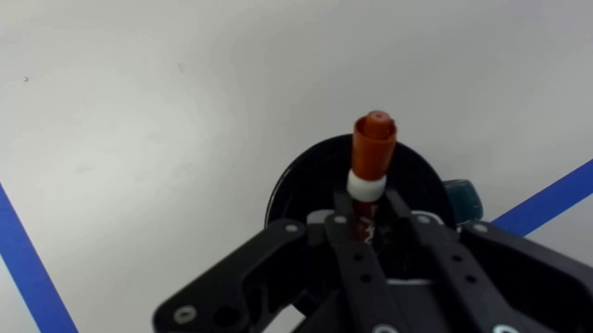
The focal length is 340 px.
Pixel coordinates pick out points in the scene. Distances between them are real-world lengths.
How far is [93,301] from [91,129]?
133 millimetres

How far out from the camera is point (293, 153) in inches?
10.80

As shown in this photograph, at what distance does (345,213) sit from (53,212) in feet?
0.806

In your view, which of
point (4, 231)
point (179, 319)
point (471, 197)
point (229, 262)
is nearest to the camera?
point (179, 319)

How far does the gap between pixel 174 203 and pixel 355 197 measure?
6.63 inches

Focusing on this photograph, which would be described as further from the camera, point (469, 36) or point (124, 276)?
point (469, 36)

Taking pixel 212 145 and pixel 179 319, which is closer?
pixel 179 319

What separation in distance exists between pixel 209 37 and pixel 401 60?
0.159m

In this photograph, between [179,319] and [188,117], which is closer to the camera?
[179,319]

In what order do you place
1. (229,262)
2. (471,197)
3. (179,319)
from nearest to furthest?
(179,319), (229,262), (471,197)

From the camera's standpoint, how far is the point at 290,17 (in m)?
0.281

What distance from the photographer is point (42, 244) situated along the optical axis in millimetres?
261

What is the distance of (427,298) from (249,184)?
19.6cm

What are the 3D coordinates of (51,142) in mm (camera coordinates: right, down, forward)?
(-194, -20, 266)

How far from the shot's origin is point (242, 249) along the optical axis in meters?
0.108

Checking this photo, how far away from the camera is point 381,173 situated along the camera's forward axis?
14.5cm

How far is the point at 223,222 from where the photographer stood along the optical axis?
26.8 cm

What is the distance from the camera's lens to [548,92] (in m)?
0.287

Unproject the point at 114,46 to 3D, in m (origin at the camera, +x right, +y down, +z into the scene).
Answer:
(-0.148, -0.098, 0.273)

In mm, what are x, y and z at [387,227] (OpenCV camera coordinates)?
(39, 26, 149)

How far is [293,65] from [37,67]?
20.3cm

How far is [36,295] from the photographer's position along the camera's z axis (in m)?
0.257

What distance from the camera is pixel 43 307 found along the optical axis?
0.257 meters
